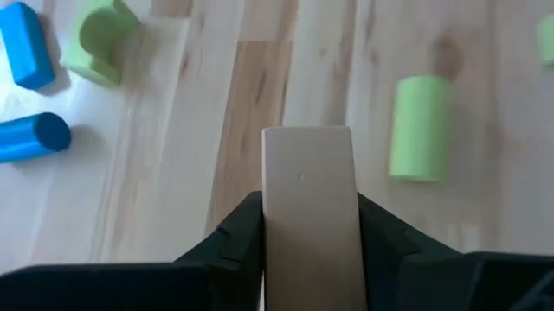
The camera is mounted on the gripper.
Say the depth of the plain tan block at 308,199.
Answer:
8.9 cm
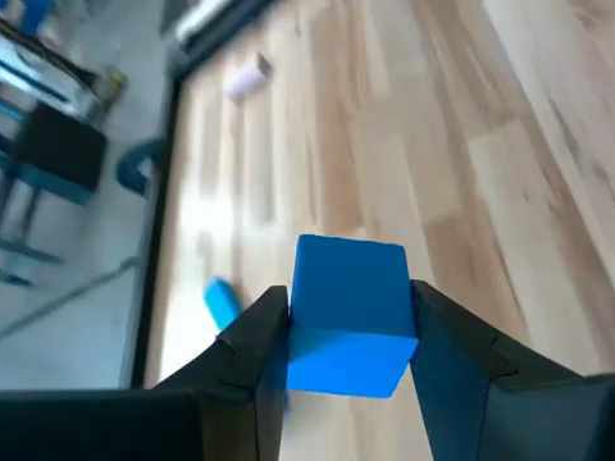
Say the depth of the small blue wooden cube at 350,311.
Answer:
9.3 cm
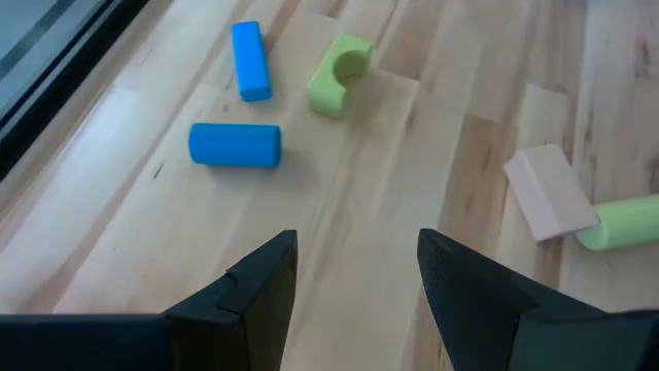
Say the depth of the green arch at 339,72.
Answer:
27.1 cm
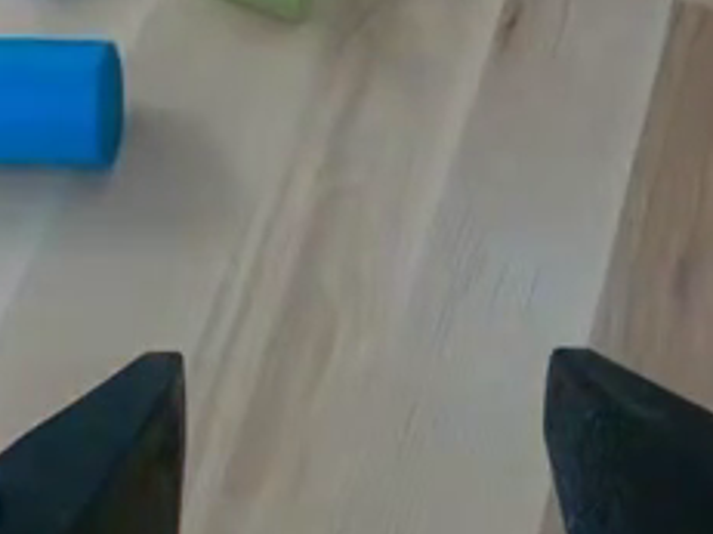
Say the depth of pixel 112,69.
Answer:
23.9 cm
